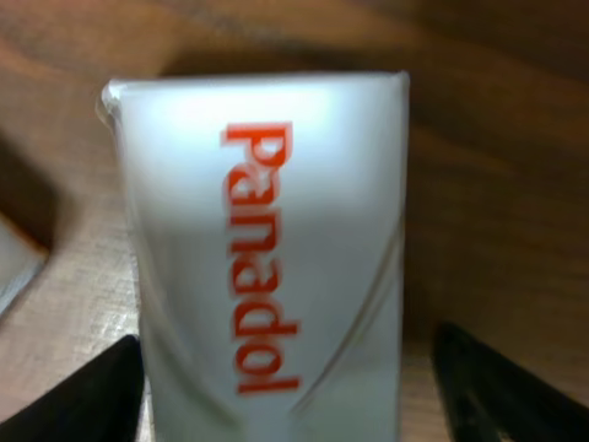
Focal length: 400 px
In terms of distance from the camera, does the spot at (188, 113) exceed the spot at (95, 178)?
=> No.
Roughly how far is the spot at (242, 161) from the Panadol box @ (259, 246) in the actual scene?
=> Roughly 0.6 inches.
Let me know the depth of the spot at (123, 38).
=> Roughly 3.3 inches.
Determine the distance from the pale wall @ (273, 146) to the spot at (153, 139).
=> I can't find the pale wall in this picture.
